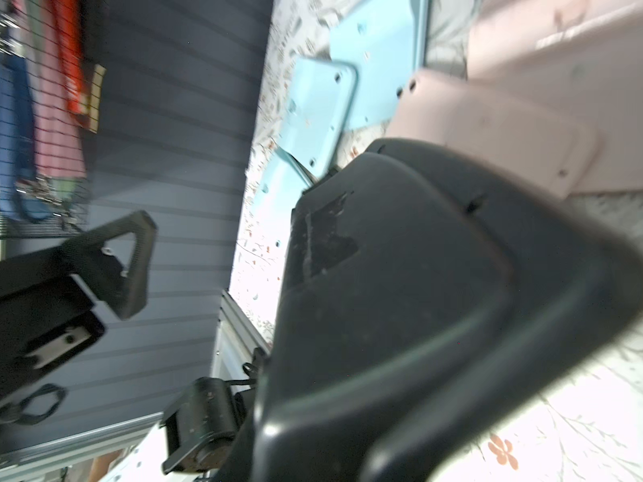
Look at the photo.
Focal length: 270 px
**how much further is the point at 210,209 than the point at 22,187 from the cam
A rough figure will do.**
About 253 mm

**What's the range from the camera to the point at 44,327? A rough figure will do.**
About 163 mm

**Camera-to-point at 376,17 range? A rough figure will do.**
About 264 mm

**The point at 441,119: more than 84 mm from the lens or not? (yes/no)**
Yes

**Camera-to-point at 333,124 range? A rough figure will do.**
About 314 mm

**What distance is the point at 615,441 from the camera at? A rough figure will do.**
About 151 mm

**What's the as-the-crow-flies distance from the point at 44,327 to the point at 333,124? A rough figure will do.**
About 296 mm

